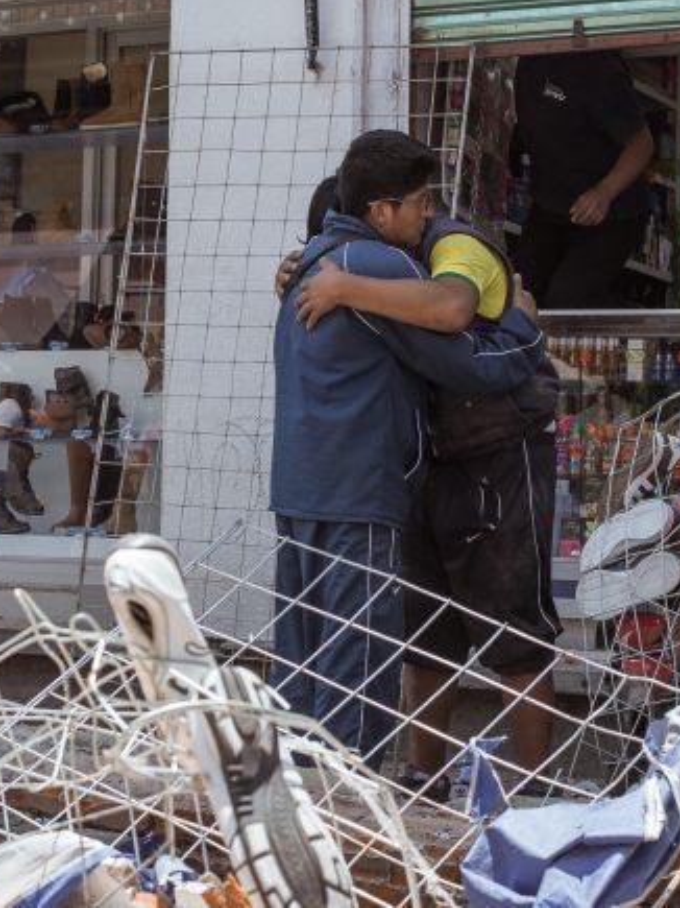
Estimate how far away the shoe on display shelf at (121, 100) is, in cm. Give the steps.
Edge pixels: (118, 62), (117, 126)
True size ≈ 23.9 cm
Size in the image = √((118 − 117)² + (126 − 62)²) = 64 px
Focal length ≈ 2050 px
Depth = focal length × true size ÷ size in the image = 2050 × 23.9 ÷ 64 = 765.5 cm
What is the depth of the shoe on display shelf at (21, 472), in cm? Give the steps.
Edge pixels: (14, 438), (27, 516)
True size ≈ 30.1 cm
Size in the image = √((27 − 14)² + (516 − 438)²) = 79 px
Depth = focal length × true size ÷ size in the image = 2050 × 30.1 ÷ 79 = 781.1 cm
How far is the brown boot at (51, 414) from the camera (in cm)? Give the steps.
Edge pixels: (29, 410), (78, 410)
True size ≈ 18.6 cm
Size in the image = 78 − 29 = 49 px
Depth = focal length × true size ÷ size in the image = 2050 × 18.6 ÷ 49 = 778.2 cm
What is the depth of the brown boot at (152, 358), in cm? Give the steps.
Edge pixels: (153, 325), (153, 393)
True size ≈ 23.7 cm
Size in the image = 393 − 325 = 68 px
Depth = focal length × true size ÷ size in the image = 2050 × 23.7 ÷ 68 = 714.5 cm
